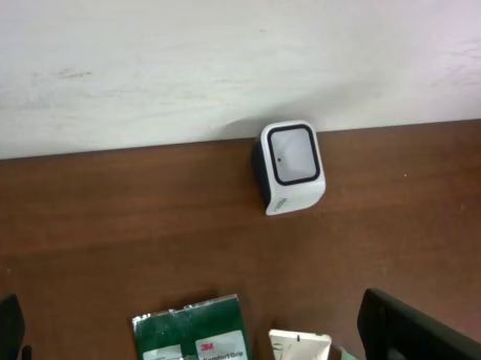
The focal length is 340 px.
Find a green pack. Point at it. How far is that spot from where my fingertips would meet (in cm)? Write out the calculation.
Where the fingertips would meet: pixel (189, 311), depth ≈ 9.5 cm
Green pack: pixel (190, 339), depth ≈ 43.7 cm
Ahead = object depth - fingertip depth = 43.7 - 9.5 = 34.2 cm
Right of the fingertips ≈ -0.2 cm
Down from the fingertips ≈ 15.8 cm
Straight-line distance = √(ahead² + right² + down²) = √(34.2² + (-0.2)² + 15.8²) = 37.7 cm
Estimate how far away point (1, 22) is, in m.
0.314
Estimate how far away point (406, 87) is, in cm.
53.0
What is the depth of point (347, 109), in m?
0.565
